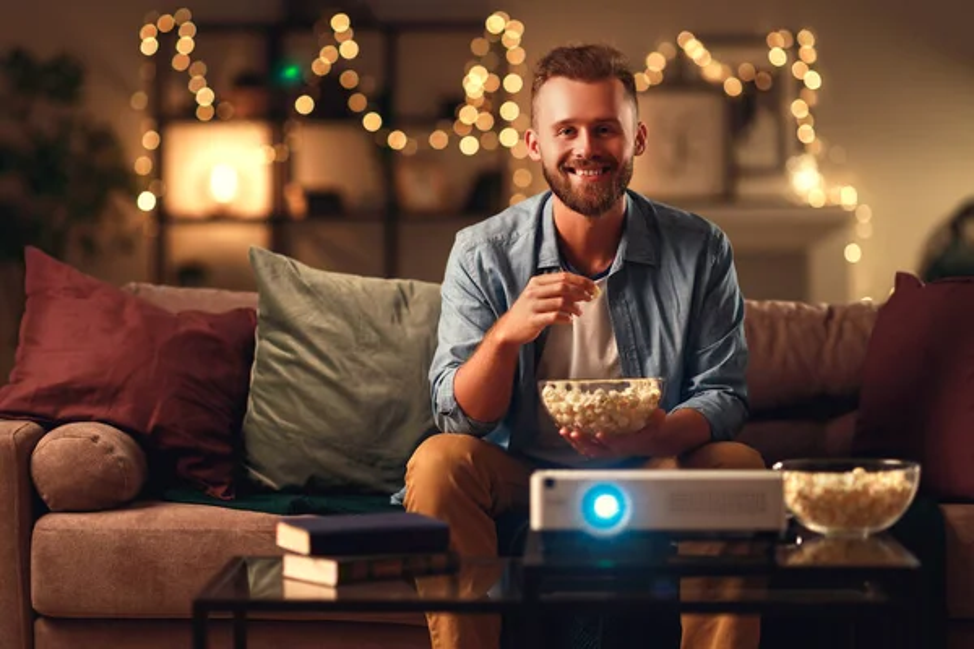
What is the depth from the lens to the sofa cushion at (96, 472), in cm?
276.6
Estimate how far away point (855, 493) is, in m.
1.949
